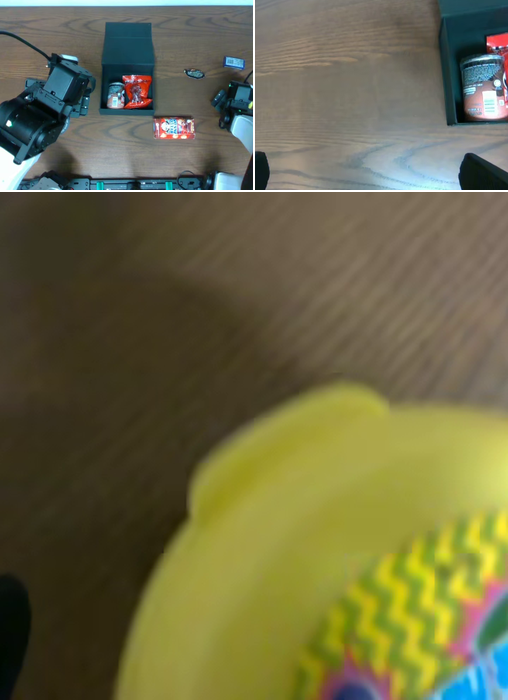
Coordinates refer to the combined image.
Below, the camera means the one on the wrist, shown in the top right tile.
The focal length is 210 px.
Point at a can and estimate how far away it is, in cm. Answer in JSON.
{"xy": [484, 88], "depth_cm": 31.8}
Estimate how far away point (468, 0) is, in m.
0.348
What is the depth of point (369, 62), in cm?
45.7
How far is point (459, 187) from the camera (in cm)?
36.7
